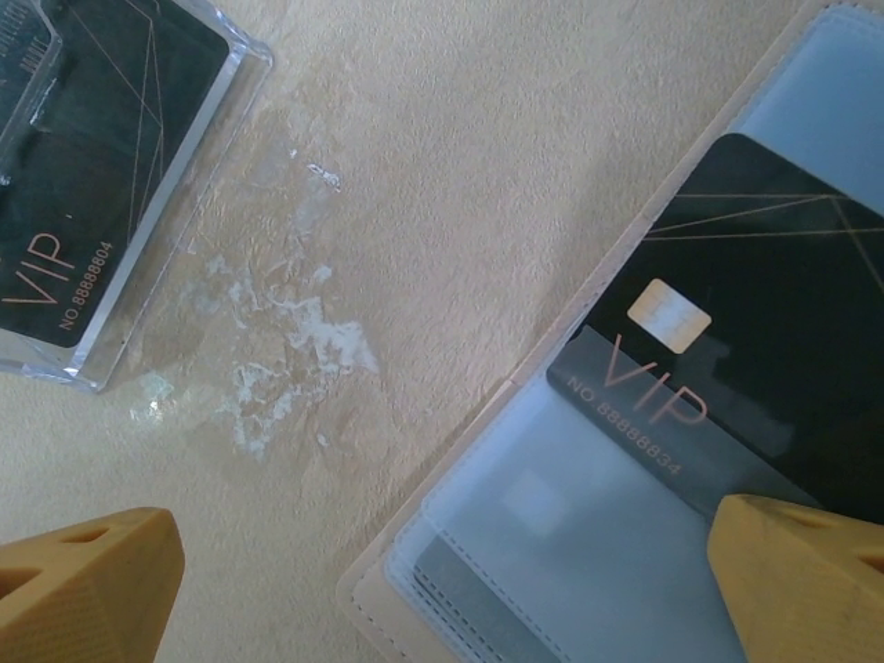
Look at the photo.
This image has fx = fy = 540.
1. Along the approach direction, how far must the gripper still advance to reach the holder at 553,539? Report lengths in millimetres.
7 millimetres
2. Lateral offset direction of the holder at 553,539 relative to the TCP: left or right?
right
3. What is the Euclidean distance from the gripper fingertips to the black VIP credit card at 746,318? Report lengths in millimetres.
66 millimetres
